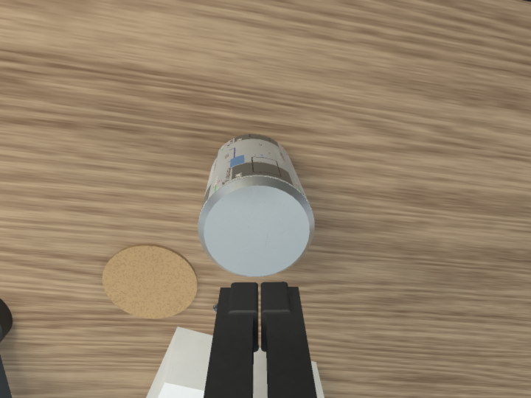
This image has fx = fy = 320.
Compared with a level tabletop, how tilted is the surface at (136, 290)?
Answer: approx. 0 degrees
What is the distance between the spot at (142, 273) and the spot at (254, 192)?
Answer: approx. 0.207m
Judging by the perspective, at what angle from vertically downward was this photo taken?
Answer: approx. 26 degrees
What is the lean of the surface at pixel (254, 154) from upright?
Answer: approx. 0 degrees
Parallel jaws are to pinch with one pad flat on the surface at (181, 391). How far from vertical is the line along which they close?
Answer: approx. 0 degrees
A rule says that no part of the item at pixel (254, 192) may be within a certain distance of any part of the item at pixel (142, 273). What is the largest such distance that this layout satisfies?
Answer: approx. 0.079m
